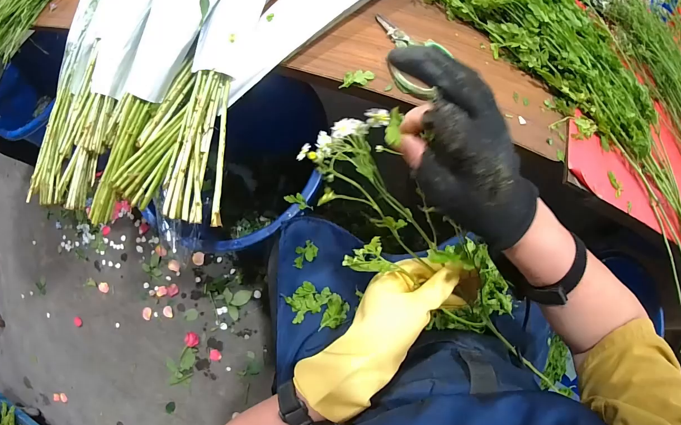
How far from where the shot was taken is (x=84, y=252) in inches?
43.20

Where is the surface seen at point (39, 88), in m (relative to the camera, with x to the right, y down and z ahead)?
(-1.161, -0.470, 0.886)

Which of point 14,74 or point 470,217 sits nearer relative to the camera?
point 470,217

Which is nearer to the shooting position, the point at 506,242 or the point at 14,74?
the point at 506,242

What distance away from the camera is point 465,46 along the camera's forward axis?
1.458 ft

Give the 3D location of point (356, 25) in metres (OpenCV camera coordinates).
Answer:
(0.032, -0.274, 0.455)

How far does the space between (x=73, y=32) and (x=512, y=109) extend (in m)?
0.740

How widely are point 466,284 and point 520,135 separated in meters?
0.215

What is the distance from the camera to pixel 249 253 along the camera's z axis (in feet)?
3.592

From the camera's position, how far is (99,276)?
3.557 feet

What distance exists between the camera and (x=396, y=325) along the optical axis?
0.959ft

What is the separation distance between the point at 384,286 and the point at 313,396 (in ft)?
0.408

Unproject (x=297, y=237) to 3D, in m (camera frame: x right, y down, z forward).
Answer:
(-0.070, 0.041, 0.565)

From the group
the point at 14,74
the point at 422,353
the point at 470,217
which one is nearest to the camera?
the point at 470,217

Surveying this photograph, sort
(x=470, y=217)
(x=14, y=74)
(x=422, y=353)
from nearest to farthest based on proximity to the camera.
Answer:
1. (x=470, y=217)
2. (x=422, y=353)
3. (x=14, y=74)

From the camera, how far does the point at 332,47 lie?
1.451ft

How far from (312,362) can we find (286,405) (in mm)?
51

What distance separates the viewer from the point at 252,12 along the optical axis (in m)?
0.397

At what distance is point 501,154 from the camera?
0.208 meters

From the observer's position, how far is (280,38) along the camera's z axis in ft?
1.341

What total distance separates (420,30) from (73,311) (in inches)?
58.86

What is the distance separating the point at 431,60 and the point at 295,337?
401 millimetres
